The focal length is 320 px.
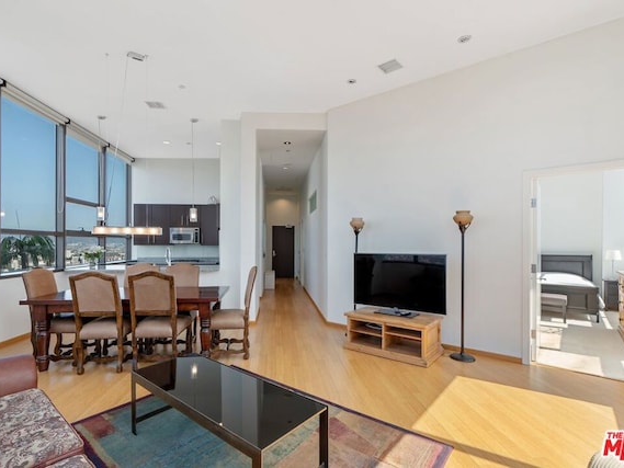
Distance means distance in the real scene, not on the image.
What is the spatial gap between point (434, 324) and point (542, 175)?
1.98m

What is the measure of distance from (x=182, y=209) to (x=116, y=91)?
3.50 m

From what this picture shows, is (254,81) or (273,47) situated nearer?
(273,47)

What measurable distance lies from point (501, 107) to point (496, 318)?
2409 mm

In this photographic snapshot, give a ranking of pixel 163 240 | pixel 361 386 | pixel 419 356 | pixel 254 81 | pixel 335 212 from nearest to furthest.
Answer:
pixel 361 386 < pixel 419 356 < pixel 254 81 < pixel 335 212 < pixel 163 240

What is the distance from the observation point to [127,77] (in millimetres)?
4008

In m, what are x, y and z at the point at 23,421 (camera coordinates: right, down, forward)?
(-1.45, 0.94, 1.58)

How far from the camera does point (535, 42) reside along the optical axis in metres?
3.46

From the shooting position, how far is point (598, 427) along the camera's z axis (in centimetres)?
236

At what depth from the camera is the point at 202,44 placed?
3.36 metres

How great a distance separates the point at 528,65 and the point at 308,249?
18.5 feet

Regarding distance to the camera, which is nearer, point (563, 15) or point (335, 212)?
point (563, 15)

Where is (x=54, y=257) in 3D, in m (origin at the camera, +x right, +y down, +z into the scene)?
(-4.23, 0.38, 5.15)

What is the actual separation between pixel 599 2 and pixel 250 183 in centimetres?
439

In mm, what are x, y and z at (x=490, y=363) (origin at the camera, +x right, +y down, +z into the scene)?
(1959, 1423, 3592)

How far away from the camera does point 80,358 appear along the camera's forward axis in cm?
316

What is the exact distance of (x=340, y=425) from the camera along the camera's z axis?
2.32 meters

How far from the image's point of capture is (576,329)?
4.77m

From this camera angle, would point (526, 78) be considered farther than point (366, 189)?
No

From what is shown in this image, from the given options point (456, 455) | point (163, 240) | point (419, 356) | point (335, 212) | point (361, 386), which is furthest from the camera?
point (163, 240)

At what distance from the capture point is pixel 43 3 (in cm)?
272

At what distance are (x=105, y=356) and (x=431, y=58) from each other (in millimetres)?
4966

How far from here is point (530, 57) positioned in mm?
3556
